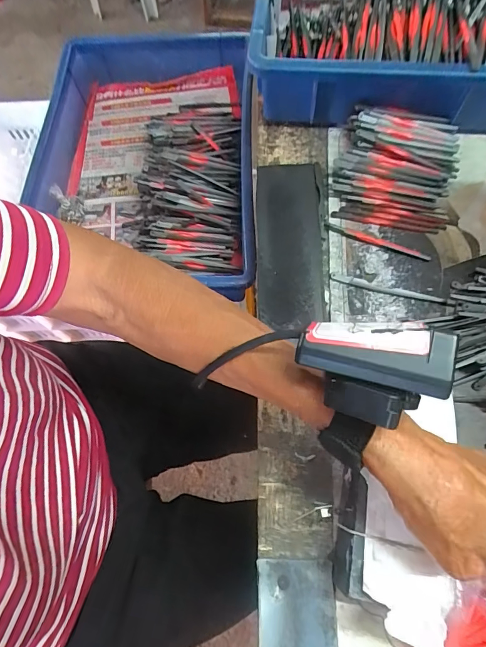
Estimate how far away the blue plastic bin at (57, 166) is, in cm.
52.1
